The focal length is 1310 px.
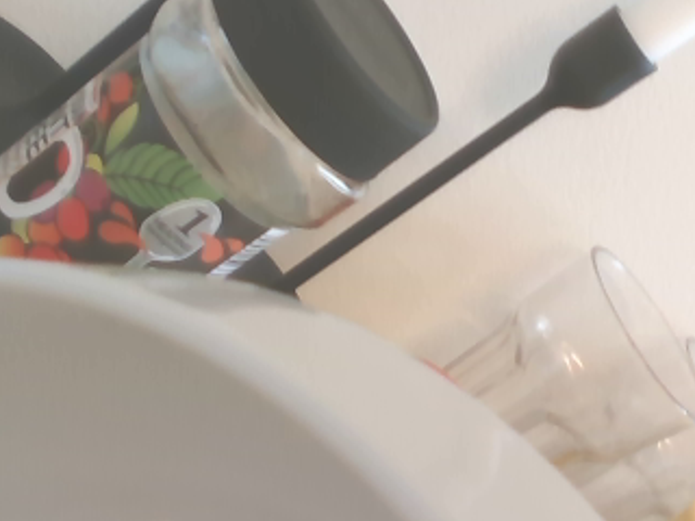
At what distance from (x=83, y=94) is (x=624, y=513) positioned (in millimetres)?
317

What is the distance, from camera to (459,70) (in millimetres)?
528

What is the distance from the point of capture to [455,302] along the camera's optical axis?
0.58m

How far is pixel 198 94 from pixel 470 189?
0.841 feet

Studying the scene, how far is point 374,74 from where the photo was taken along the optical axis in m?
0.31

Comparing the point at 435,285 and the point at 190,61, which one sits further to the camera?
the point at 435,285

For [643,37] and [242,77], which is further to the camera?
[643,37]

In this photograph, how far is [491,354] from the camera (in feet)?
1.80

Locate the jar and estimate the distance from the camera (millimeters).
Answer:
[205,109], 315 millimeters

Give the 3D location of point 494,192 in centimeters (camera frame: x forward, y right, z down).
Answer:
(55.7, 6.2, -2.9)

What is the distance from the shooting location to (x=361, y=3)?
34.2 centimetres

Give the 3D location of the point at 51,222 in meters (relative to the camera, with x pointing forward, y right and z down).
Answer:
(0.334, -0.075, -0.010)

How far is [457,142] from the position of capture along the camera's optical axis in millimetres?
541

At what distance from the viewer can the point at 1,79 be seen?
49.1cm

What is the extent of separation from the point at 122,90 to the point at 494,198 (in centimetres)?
25.7

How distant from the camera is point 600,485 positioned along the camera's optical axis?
547 mm

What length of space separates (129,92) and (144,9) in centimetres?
15.4

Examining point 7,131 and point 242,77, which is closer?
point 242,77
